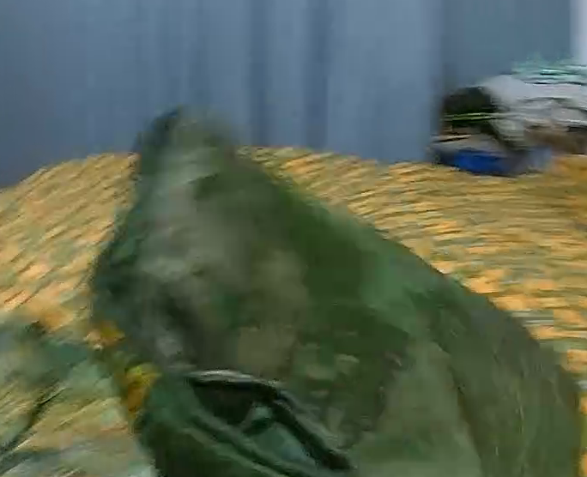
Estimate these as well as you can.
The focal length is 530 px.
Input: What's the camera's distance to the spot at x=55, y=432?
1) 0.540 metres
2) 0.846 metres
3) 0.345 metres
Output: 3)
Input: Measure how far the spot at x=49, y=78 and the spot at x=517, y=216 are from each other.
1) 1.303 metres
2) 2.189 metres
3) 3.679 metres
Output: 2)
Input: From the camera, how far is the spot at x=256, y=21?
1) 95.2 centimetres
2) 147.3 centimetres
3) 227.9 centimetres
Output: 3)
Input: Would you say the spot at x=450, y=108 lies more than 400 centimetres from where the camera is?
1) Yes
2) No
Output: 2)
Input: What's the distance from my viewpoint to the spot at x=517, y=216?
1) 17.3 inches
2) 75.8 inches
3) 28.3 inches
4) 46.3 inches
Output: 4)
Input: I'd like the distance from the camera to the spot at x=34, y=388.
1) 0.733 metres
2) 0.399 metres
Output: 2)
